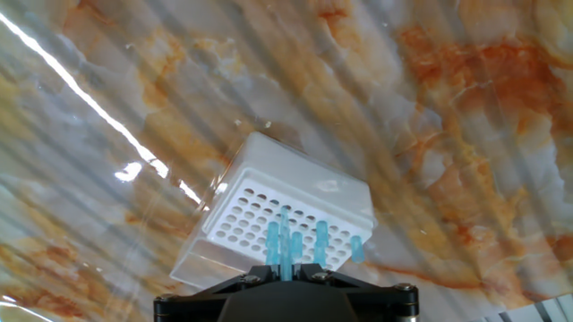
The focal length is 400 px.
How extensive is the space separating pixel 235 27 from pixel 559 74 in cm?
23.1

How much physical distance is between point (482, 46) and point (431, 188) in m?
0.131

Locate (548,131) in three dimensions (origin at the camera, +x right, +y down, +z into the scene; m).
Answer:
(0.203, -0.027, 0.319)

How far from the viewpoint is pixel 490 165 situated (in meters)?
0.342

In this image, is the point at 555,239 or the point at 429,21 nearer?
the point at 429,21

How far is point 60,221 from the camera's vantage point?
41.0 cm

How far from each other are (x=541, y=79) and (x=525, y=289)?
266mm

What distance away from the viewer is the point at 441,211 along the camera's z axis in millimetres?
378

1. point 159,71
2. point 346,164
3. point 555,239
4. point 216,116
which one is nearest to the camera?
point 159,71

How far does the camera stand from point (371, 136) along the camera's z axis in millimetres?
329

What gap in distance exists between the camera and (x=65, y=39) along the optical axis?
0.289 metres

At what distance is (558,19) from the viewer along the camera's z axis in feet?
0.868

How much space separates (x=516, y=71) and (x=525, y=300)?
11.81 inches

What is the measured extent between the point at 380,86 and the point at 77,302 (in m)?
0.452

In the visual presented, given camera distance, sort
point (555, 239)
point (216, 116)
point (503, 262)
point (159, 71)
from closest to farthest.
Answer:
1. point (159, 71)
2. point (216, 116)
3. point (555, 239)
4. point (503, 262)

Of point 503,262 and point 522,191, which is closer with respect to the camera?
point 522,191

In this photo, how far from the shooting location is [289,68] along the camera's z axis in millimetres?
295

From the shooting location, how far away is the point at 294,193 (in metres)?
0.301

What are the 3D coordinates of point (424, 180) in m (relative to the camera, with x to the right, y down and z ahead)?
(0.118, 0.012, 0.355)

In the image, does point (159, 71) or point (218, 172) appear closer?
point (159, 71)

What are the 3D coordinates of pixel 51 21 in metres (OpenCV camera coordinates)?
(-0.166, -0.102, 0.281)

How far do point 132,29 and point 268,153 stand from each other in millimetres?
130

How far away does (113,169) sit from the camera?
36.3 centimetres
